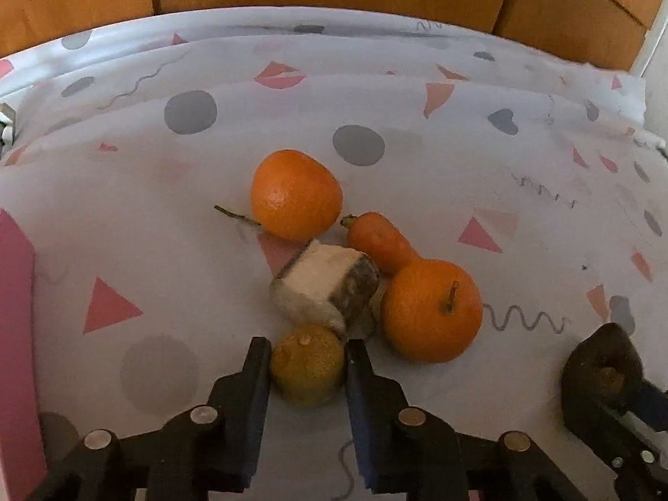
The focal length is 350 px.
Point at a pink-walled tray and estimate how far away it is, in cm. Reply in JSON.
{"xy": [14, 314], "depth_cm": 9.9}
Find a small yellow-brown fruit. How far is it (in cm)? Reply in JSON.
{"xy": [306, 362], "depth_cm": 10.5}
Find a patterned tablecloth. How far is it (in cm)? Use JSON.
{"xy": [508, 177], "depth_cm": 20.0}
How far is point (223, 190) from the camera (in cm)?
16.6
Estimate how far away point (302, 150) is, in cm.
18.7
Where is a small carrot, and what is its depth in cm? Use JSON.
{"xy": [379, 242], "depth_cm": 14.3}
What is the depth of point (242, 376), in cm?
9.6
